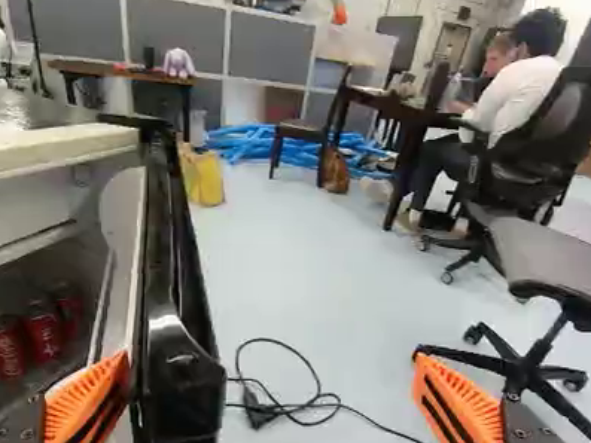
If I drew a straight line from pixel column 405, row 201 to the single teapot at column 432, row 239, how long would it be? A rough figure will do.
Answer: The camera can't see the single teapot from here.
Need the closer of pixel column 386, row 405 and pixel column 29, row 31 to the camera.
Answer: Pixel column 386, row 405
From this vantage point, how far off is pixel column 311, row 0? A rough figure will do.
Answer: 13ft
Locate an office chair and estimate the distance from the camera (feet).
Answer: column 557, row 289, 3ft
